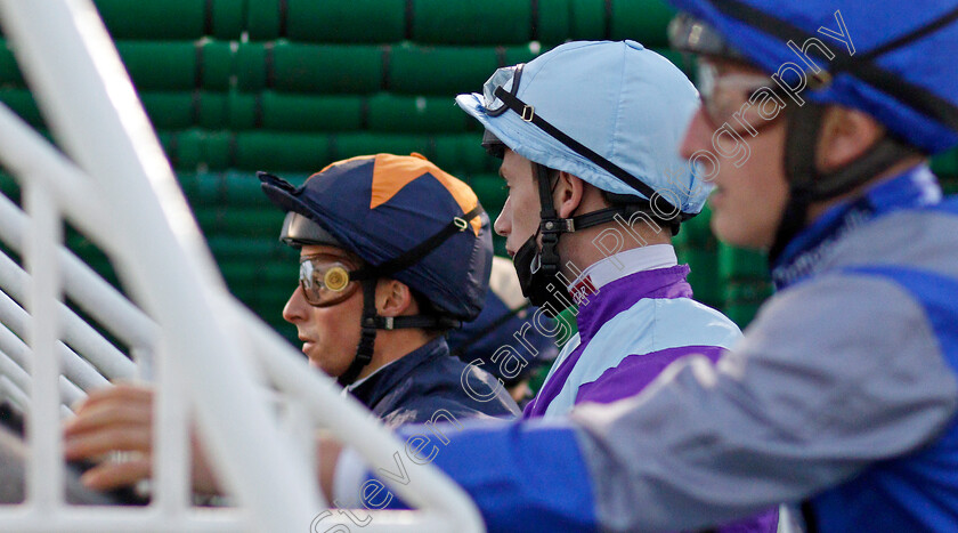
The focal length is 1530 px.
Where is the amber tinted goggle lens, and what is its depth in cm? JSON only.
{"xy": [325, 282], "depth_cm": 189.8}
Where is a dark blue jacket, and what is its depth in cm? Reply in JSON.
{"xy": [431, 389], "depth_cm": 183.5}
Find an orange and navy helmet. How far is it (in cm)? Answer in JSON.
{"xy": [397, 224], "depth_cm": 189.2}
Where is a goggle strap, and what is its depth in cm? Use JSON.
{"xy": [581, 148], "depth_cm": 171.4}
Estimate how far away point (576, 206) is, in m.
1.732
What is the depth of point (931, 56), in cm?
116.5
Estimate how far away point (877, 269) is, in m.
1.107
